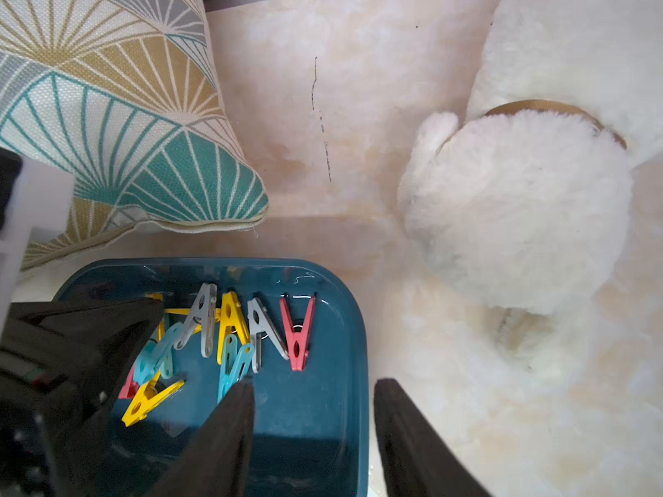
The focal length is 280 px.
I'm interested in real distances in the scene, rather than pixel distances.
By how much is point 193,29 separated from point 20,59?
0.387 feet

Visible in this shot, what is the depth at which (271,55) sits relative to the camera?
1.062ft

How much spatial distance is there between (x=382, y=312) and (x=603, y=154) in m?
0.163

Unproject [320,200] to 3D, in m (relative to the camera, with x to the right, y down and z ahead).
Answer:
(-0.012, -0.045, 0.273)

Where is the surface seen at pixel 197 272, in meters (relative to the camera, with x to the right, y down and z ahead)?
(-0.108, 0.018, 0.216)

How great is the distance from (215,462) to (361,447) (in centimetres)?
12.8

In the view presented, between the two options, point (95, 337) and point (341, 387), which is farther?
point (341, 387)

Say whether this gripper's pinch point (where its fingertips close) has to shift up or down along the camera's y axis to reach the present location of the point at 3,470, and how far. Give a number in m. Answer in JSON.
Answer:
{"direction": "down", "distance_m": 0.035}

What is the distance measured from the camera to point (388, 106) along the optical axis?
0.957 feet

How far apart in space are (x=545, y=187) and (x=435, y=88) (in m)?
0.187

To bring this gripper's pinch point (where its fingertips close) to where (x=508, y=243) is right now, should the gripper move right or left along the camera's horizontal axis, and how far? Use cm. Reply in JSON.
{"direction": "right", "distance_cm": 9.8}

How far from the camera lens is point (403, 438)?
0.071m

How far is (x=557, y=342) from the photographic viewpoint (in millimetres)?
178

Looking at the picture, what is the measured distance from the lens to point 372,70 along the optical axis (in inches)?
11.99

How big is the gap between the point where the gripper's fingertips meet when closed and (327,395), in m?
0.146

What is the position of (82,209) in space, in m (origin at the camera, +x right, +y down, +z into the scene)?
(-0.165, -0.024, 0.170)

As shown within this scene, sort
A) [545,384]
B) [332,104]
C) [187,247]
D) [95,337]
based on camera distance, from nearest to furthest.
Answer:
1. [95,337]
2. [545,384]
3. [187,247]
4. [332,104]

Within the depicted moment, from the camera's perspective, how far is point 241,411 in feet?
0.258

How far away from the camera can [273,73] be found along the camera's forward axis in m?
0.317

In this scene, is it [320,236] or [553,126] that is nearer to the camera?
[553,126]

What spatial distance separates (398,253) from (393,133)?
115mm

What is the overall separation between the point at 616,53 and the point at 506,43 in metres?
0.053

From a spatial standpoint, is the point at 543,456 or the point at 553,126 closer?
the point at 553,126

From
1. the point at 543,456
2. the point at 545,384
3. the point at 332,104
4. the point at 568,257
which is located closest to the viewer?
the point at 568,257

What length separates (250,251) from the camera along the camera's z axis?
26.7cm

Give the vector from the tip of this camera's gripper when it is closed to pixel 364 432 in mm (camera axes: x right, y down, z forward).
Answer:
(25, 50, 69)

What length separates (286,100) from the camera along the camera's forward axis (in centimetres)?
30.6
